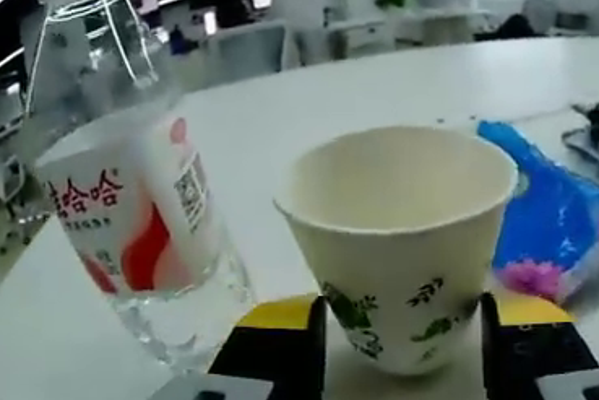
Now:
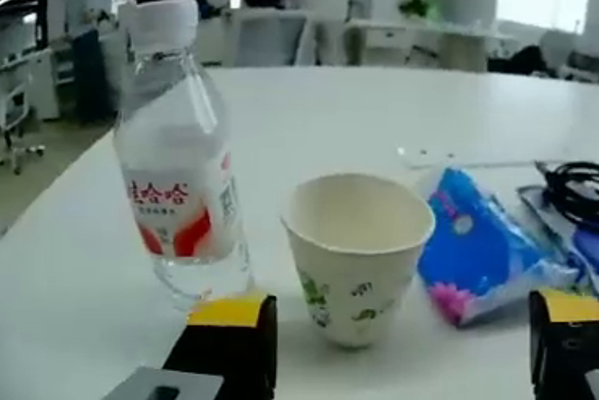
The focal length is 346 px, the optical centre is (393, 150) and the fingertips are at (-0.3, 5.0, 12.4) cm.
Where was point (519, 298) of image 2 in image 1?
out of view
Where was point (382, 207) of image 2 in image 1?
[431, 161]
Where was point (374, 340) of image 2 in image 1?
[446, 361]
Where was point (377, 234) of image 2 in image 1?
[435, 200]
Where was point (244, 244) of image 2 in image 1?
[237, 261]
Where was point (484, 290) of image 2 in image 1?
[574, 256]
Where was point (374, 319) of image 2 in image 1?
[447, 332]
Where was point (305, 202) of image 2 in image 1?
[314, 177]
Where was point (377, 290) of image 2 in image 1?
[450, 285]
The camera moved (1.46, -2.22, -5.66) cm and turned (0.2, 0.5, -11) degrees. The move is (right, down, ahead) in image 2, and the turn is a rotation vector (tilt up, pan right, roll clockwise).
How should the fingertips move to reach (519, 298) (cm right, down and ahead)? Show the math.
In image 1: out of view, so can't triangulate
Estimated depth ≈ 19.0 cm
Right of the camera ≈ 7.8 cm
Down from the camera ≈ 9.2 cm
Offset = (right, down, depth) - fingertips = (7.8, 9.2, 19.0) - (-0.3, 5.0, 12.4) = (8.1, 4.2, 6.6) cm
Between the fingers? no
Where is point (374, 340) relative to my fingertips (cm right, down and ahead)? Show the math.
In image 1: (446, 361)
Lens distortion: too large to triangulate
Estimated depth ≈ 16.8 cm
Right of the camera ≈ -1.1 cm
Down from the camera ≈ 10.4 cm
Offset = (right, down, depth) - fingertips = (-1.1, 10.4, 16.8) - (-0.3, 5.0, 12.4) = (-0.8, 5.4, 4.4) cm
Between the fingers? no
